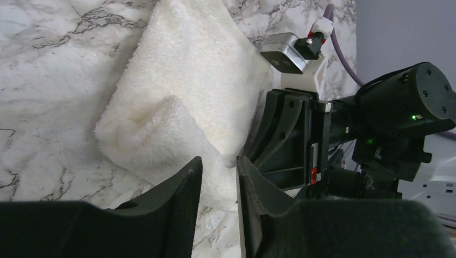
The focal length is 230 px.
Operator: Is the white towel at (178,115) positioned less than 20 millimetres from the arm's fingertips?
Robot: No
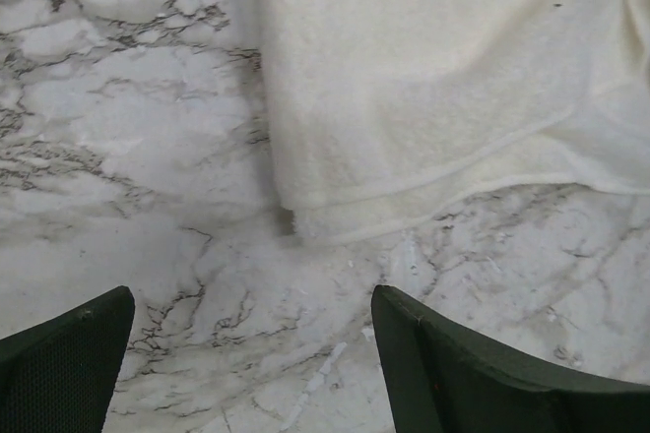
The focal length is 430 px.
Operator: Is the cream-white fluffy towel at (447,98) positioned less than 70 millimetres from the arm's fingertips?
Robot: No
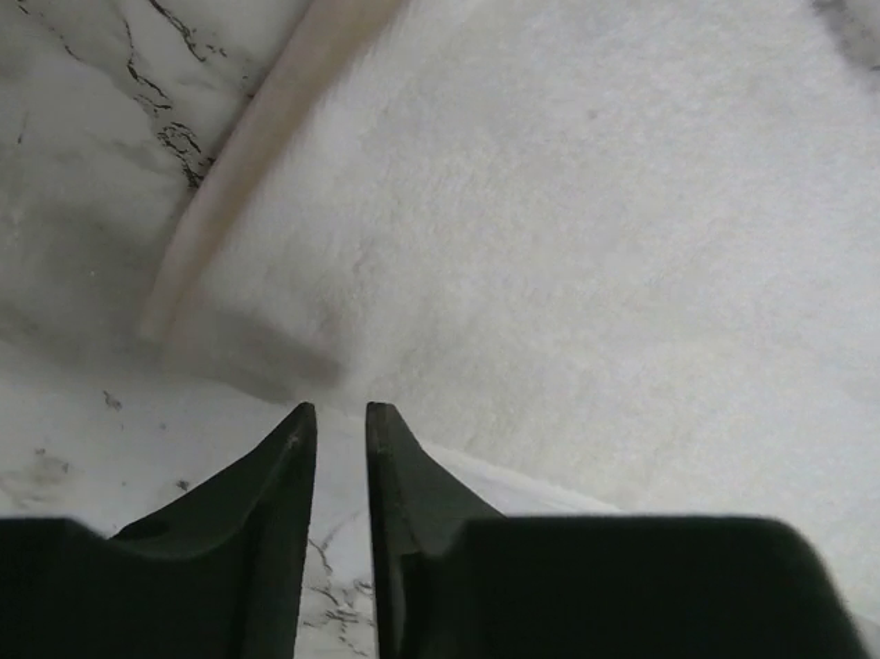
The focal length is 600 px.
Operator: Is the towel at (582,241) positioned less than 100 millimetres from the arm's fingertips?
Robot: Yes
